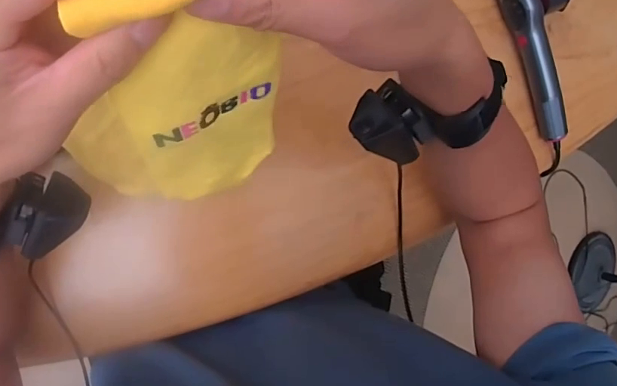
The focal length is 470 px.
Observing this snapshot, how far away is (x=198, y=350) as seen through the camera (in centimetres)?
37.6

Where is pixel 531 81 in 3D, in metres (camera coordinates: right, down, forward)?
(0.253, -0.102, 0.460)

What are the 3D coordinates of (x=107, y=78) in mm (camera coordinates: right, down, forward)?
(-71, -40, 150)

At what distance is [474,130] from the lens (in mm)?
270

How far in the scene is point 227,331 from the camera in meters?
0.41

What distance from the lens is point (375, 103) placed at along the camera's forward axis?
0.885 feet

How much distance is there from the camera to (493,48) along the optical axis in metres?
0.48

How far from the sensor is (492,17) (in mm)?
469

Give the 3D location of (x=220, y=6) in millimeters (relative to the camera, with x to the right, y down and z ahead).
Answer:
(-29, -65, 153)

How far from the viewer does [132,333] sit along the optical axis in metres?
0.40

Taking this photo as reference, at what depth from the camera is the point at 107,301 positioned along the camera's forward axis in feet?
1.27

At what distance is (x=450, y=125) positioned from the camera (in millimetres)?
272
